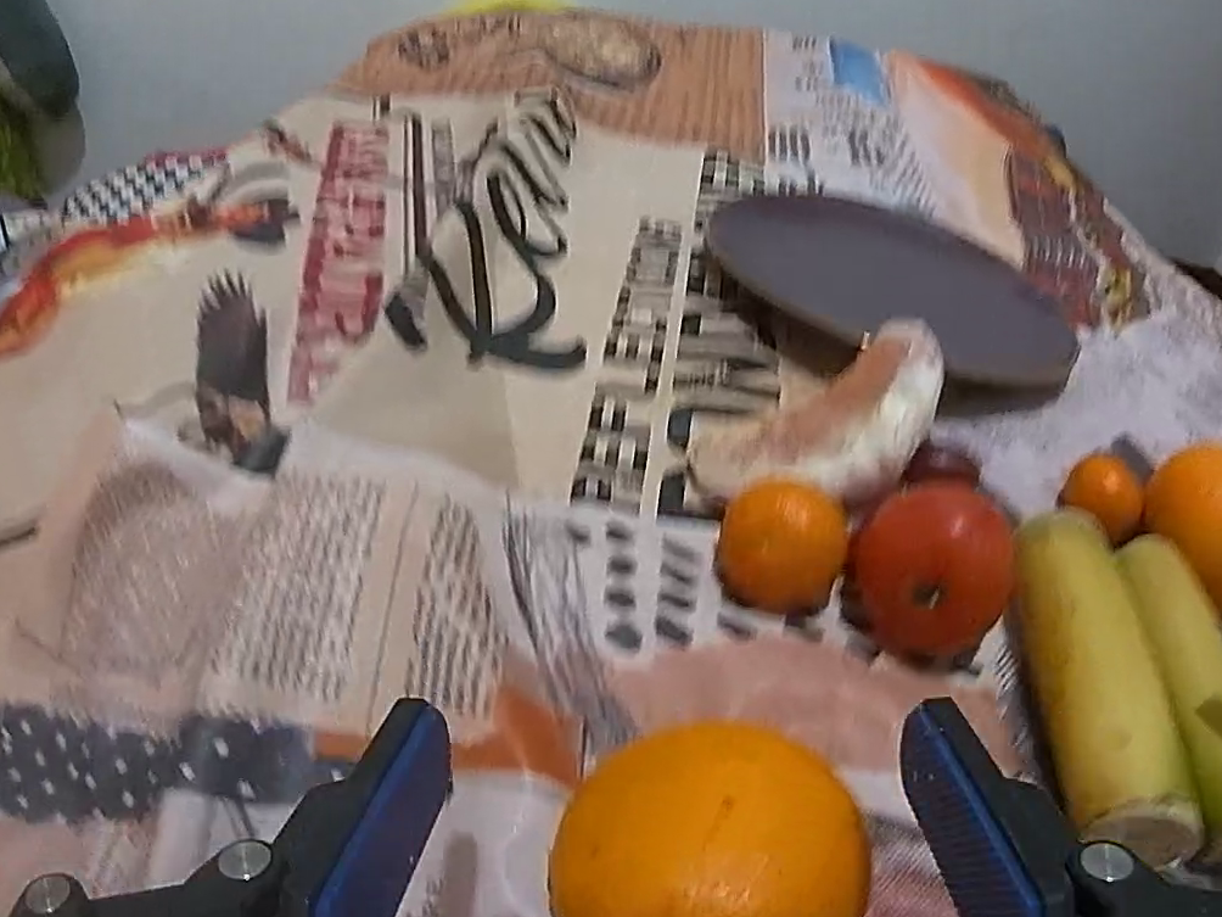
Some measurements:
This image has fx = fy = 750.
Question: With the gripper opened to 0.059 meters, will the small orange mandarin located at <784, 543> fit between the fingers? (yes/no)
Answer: Yes.

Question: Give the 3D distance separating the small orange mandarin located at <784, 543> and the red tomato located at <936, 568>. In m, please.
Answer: Roughly 0.042 meters.

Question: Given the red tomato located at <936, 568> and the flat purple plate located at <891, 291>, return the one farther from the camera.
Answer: The flat purple plate.

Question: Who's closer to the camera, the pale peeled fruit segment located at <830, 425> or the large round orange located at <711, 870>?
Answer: The large round orange.

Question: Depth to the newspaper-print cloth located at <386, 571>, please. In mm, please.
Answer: Roughly 197 millimeters.

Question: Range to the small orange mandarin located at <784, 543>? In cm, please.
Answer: Roughly 20.4 centimeters.

